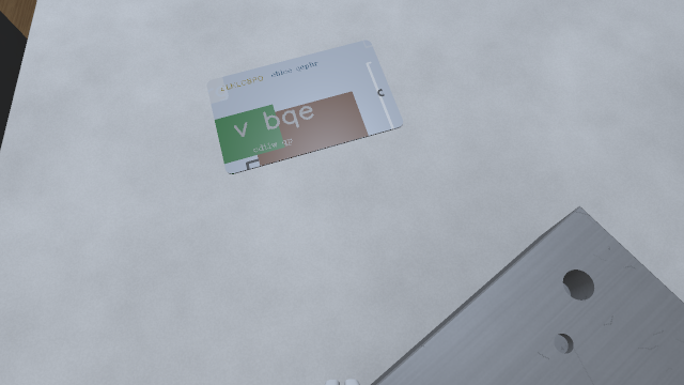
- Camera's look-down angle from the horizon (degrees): 68°
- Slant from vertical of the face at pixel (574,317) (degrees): 90°
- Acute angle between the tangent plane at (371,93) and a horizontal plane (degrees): 0°
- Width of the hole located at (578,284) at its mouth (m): 0.01 metres
